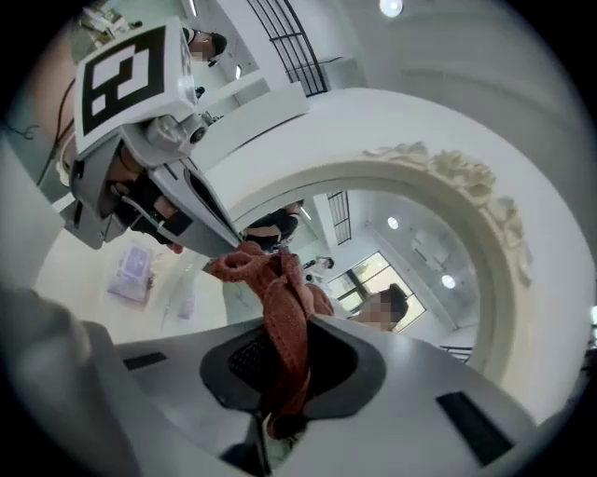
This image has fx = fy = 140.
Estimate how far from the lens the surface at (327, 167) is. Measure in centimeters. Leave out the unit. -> 23.5
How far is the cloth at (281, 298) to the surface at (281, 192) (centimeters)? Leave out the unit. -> 24.1
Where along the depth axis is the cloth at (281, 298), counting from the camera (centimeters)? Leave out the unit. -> 8.2
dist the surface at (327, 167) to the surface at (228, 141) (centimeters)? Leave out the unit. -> 97.9
